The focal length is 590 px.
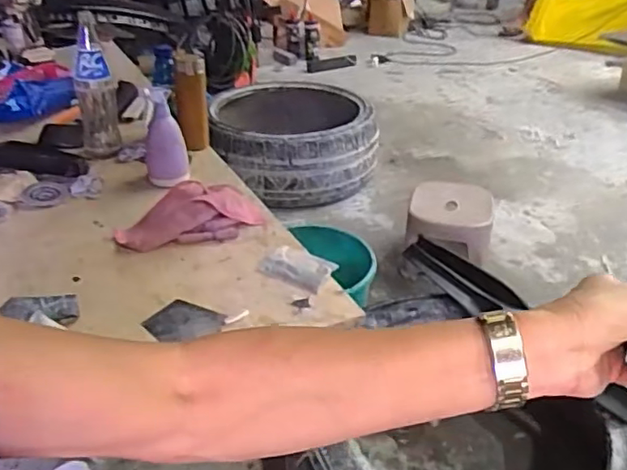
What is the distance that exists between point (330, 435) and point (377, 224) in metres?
1.51

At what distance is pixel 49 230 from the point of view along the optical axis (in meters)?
1.07

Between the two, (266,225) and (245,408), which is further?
(266,225)

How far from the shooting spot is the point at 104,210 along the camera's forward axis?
1.12m

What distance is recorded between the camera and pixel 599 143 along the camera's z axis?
7.892 ft

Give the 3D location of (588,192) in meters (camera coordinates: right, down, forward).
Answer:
(0.958, -0.148, 2.066)

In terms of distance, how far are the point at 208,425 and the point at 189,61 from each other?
1068 millimetres

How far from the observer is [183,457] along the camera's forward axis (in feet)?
1.21

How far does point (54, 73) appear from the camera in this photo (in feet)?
5.47

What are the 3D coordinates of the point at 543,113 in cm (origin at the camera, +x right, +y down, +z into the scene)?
(105.2, -55.7, 270.8)

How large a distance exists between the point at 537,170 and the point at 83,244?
1.66 meters

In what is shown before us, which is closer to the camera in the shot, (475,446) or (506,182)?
(475,446)

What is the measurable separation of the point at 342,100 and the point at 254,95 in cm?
34.0

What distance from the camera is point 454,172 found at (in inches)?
86.73

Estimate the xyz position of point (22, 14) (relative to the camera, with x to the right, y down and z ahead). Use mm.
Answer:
(-832, -629, 1696)

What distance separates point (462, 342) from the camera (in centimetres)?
35.9

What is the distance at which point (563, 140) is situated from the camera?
7.962 feet

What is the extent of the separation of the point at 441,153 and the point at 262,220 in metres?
1.38

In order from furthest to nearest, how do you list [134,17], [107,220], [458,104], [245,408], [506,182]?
[458,104] > [134,17] > [506,182] > [107,220] > [245,408]

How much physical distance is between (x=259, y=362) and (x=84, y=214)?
0.86 m

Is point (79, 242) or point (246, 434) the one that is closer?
point (246, 434)

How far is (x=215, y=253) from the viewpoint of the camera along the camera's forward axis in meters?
1.01

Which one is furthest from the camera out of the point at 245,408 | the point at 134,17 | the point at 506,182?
the point at 134,17
